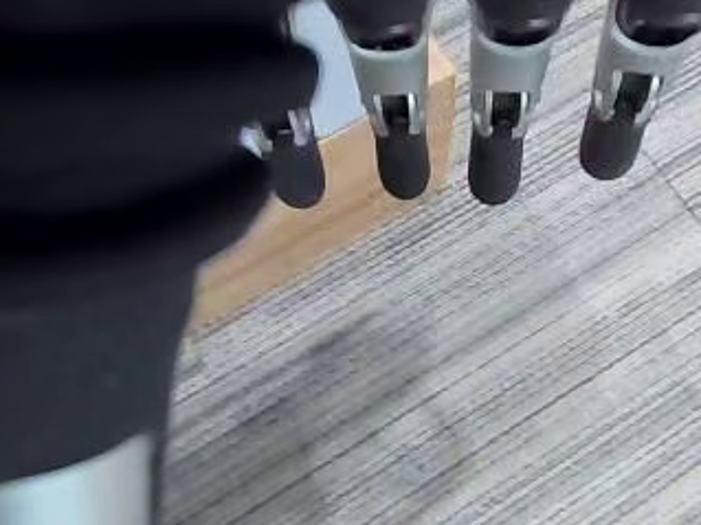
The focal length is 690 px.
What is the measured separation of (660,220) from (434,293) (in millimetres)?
210

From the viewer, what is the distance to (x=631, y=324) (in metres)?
0.579

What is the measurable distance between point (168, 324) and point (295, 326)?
0.540 m

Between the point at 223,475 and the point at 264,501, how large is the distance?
0.134 ft

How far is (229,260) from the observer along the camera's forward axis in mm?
559

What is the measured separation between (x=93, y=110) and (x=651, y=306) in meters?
0.599

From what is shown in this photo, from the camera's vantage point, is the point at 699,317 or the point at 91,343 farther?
the point at 699,317

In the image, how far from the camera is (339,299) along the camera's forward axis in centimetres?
60.5

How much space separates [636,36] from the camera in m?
0.126

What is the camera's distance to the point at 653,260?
592 mm

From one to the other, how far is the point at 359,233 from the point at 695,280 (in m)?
0.294

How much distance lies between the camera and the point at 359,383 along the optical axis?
58.5cm

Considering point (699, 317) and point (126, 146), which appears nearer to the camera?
point (126, 146)

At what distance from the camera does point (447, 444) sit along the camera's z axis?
56.6 cm

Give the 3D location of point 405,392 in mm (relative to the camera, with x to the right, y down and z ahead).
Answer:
(46, 110, 580)

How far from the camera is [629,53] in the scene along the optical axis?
0.445 feet

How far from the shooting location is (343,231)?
0.602m

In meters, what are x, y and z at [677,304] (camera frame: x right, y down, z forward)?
(0.280, 0.036, 0.580)

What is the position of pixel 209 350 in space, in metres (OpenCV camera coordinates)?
(-0.120, 0.077, 0.603)

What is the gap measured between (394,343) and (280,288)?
111 mm

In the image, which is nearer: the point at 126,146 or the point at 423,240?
the point at 126,146
